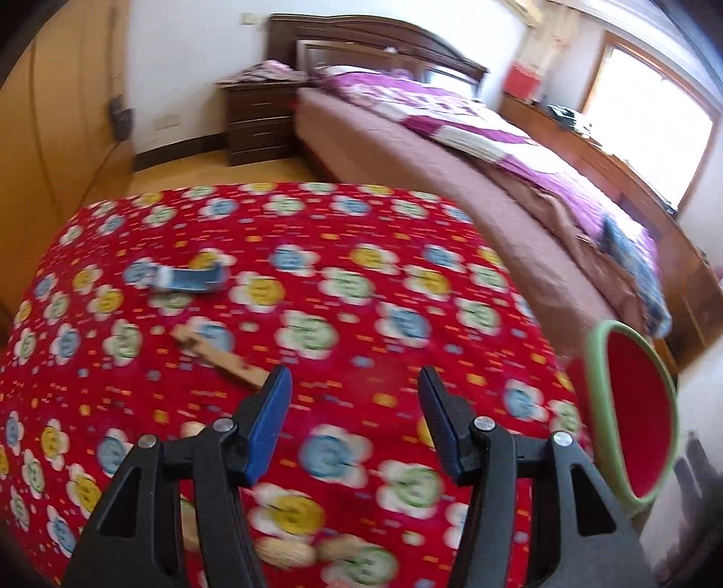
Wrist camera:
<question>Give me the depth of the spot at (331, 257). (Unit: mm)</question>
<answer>Depth: 245 mm.</answer>
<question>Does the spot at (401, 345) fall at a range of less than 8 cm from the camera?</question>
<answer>no</answer>
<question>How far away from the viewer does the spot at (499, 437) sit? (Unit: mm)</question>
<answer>About 67 mm from the camera.</answer>
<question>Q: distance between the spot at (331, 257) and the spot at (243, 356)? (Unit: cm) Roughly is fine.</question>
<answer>12 cm</answer>
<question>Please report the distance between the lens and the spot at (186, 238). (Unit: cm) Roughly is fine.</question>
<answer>About 23 cm.</answer>
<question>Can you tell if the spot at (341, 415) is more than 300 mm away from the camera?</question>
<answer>no</answer>
